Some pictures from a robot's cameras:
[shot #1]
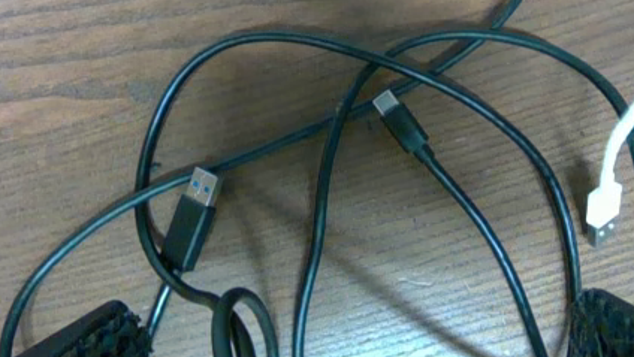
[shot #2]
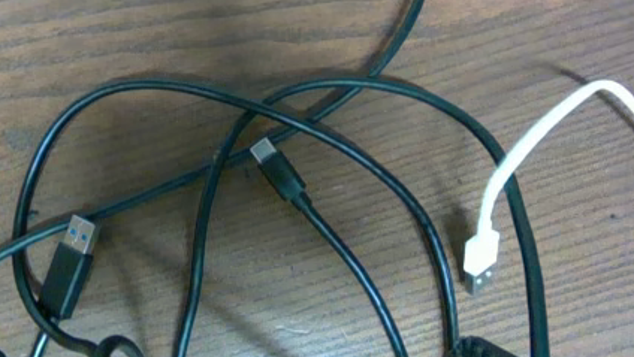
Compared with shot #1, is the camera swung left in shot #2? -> no
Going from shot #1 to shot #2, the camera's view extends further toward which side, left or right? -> right
